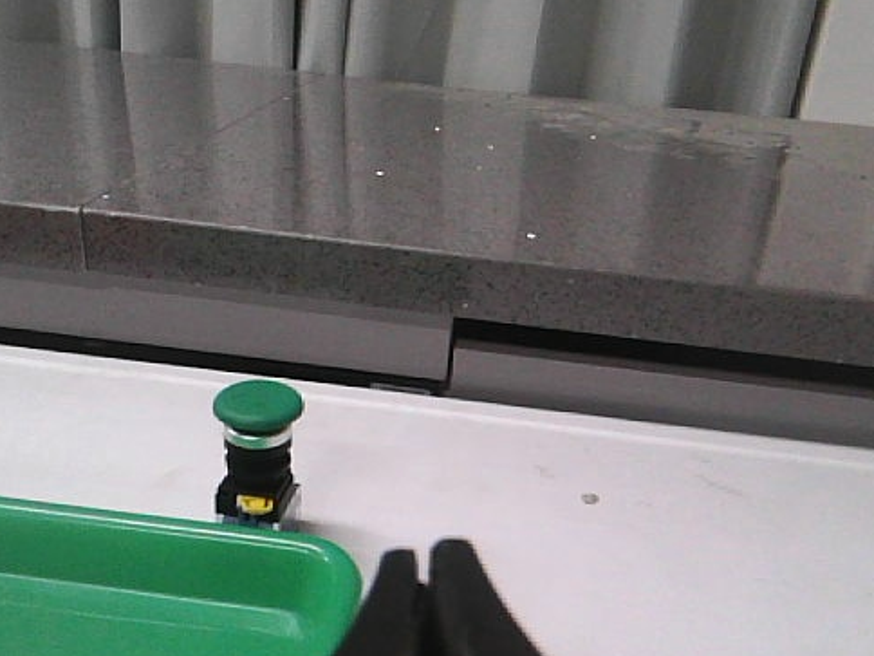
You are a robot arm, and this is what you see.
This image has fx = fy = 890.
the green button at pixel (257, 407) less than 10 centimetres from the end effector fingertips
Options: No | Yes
No

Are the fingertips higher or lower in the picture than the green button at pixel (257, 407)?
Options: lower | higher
lower

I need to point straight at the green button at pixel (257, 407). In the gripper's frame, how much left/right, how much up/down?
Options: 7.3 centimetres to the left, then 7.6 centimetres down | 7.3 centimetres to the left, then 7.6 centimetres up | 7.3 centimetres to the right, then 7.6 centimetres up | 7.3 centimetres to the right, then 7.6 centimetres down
7.3 centimetres to the left, then 7.6 centimetres down

